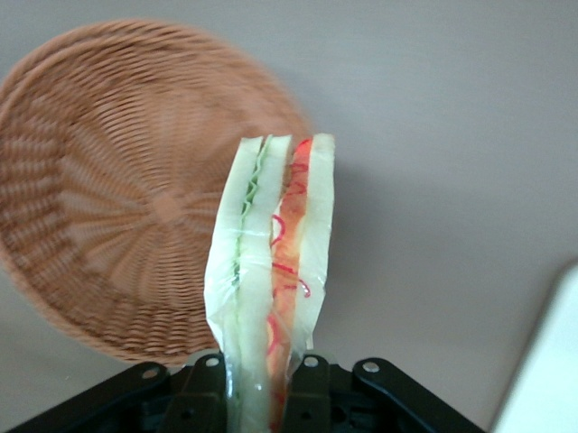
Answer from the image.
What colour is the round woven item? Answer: Light brown, slightly orange
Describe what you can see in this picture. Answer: A black gripper holds a wrapped sandwich with green and orange-red fillings over a grey surface, with a round wicker basket on the left and part of a pale object at the lower right edge.
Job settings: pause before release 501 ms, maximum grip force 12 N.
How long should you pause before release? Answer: The pause before release should be 501 ms.
depth from camera for the surface at [81, 49]
Answer in a sentence. Answer: Seen from the camera, the surface at [81, 49] lies at a depth of 10.2 inches.
Guess how far the surface at [179, 15] is from the lens. Tell me briefly. Answer: The surface at [179, 15] sits 11.6 inches from the camera.
Pick the nearer of the surface at [345, 289] and the sandwich near [270, 271]. Answer in a sentence. Answer: Weighing the surface at [345, 289] against the sandwich near [270, 271] for camera distance, the nearer is the sandwich near [270, 271].
how far away is the sandwich near [270, 271] from the surface at [491, 141]
Reply in plain English. Answer: Straight-line distance, the surface at [491, 141] to the sandwich near [270, 271]: 10.8 inches.
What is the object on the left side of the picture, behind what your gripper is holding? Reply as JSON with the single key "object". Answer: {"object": "wicker basket"}
